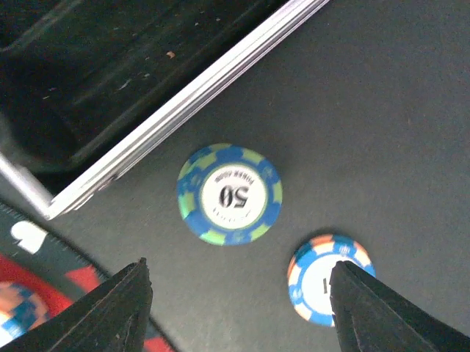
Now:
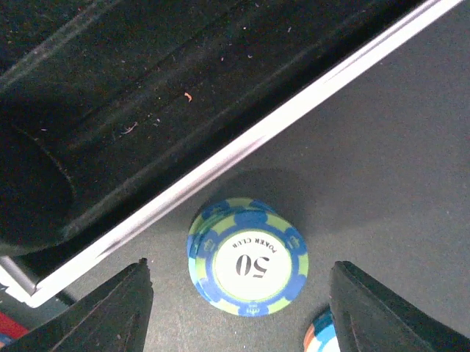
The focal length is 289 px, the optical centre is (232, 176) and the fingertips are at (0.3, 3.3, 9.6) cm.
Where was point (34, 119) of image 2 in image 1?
[44, 79]
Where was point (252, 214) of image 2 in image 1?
[230, 151]
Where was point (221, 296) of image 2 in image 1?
[209, 226]
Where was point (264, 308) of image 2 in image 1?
[247, 235]
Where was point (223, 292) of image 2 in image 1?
[210, 222]
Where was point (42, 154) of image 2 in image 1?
[51, 109]
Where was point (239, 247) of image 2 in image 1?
[222, 180]
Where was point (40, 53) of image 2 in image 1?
[49, 19]
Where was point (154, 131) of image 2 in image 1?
[143, 84]
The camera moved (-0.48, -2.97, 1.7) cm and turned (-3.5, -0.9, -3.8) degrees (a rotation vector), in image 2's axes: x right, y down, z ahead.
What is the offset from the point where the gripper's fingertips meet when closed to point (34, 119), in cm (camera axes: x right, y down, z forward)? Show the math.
In image 1: (44, 79)
Lens distortion: small
With the camera's turn undone = (44, 79) rotated by (3.5, 0.9, 3.8) degrees = (53, 48)
Disparity in y = 48 - 119 = -71 px
Pixels from centre = 48 - 176 = -128 px
Depth = (focal length × move down - pixels from centre × move ahead) / disparity = (289 × (-2.97) - (-128) × 1.7) / (-71) = (-858.33 - (-217.6)) / (-71) = -640.73 / (-71) = 9.0 cm
Right of the camera = (x - centre x) × depth / focal length = (34 - 232) × 9.0 / 289 = -6.2 cm
Down from the camera = (y - centre y) × depth / focal length = (119 - 176) × 9.0 / 289 = -1.8 cm
From the fingertips = (right, down, depth) - fingertips = (-6.2, -1.8, 9.0) - (0.3, 3.3, 9.6) = (-6.5, -5.1, -0.6) cm
Between the fingers? no
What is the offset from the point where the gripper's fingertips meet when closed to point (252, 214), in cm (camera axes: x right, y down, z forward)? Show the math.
In image 1: (230, 151)
Lens distortion: small
With the camera's turn undone = (230, 151) rotated by (3.5, 0.9, 3.8) degrees = (237, 133)
Disparity in y = 133 - 214 = -81 px
Pixels from centre = 133 - 176 = -43 px
Depth = (focal length × move down - pixels from centre × move ahead) / disparity = (289 × (-2.97) - (-43) × 1.7) / (-81) = (-858.33 - (-73.1)) / (-81) = -785.23 / (-81) = 9.7 cm
Right of the camera = (x - centre x) × depth / focal length = (252 - 232) × 9.7 / 289 = 0.7 cm
Down from the camera = (y - centre y) × depth / focal length = (214 - 176) × 9.7 / 289 = 1.3 cm
From the fingertips = (right, down, depth) - fingertips = (0.7, 1.3, 9.7) - (0.3, 3.3, 9.6) = (0.4, -2.0, 0.1) cm
Between the fingers? maybe
